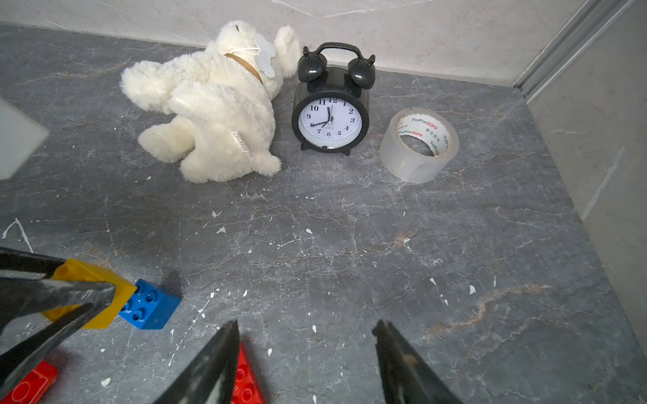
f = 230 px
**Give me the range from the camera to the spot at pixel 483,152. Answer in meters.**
0.376 meters

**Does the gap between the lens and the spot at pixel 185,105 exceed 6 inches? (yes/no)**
yes

